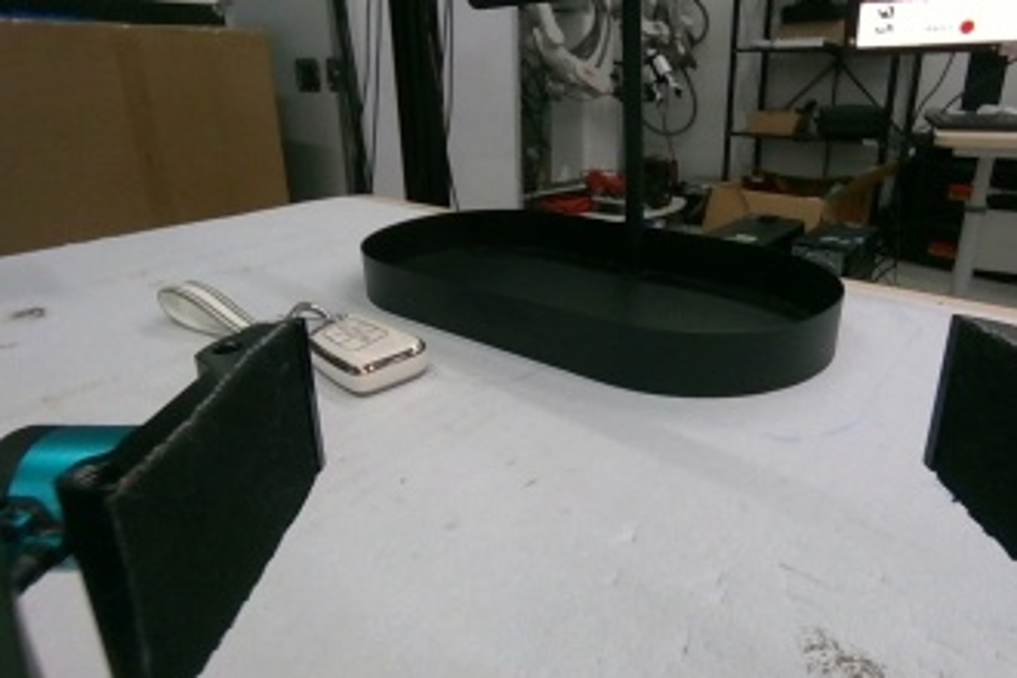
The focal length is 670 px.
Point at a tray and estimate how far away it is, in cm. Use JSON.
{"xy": [599, 297], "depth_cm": 40.6}
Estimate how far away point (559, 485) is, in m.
0.228
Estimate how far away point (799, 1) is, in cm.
305.0
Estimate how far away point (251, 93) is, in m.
2.058
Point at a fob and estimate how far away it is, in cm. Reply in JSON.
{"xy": [362, 349], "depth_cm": 30.2}
